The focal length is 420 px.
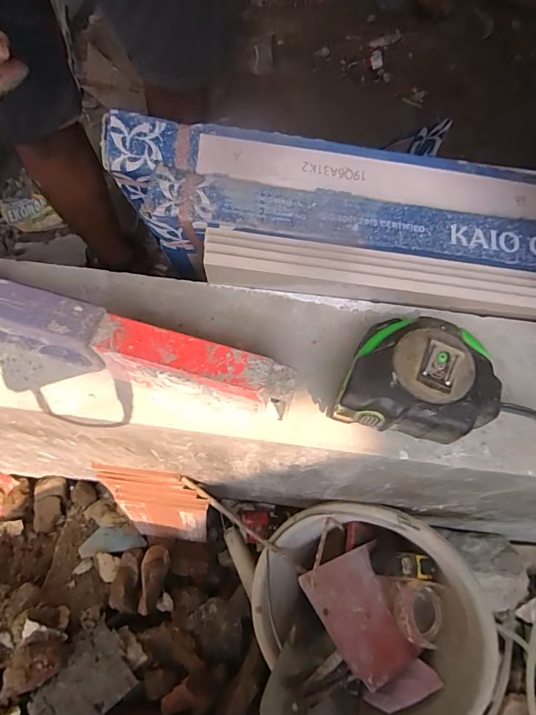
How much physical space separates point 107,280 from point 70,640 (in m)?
0.538

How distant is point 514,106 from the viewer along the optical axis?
1.235m

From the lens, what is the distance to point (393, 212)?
301mm

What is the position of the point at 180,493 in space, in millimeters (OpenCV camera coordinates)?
(-109, 169, 519)

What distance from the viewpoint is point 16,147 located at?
0.590m

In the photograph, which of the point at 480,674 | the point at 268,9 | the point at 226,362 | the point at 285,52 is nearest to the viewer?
the point at 226,362

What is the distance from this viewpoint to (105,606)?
62.4cm

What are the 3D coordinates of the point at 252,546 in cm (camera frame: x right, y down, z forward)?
(-2.6, 32.4, 71.6)

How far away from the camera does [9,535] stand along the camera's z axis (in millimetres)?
736

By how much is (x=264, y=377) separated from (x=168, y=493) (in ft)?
1.103

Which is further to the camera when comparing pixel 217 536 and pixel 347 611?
pixel 217 536

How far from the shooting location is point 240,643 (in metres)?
0.609

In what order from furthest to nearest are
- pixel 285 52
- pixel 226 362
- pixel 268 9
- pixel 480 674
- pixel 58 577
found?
pixel 268 9 > pixel 285 52 > pixel 58 577 > pixel 480 674 > pixel 226 362

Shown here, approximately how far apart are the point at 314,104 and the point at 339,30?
434 mm

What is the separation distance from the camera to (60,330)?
247 millimetres

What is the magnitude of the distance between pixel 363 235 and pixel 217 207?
0.104 meters

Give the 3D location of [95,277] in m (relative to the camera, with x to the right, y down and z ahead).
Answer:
(-0.137, -0.063, 0.330)

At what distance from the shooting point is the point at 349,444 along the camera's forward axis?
28.1cm

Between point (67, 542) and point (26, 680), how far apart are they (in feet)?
0.671

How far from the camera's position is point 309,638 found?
559mm

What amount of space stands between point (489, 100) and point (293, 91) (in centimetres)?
58.7

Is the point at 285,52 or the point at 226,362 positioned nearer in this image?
the point at 226,362

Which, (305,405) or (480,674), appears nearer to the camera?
(305,405)
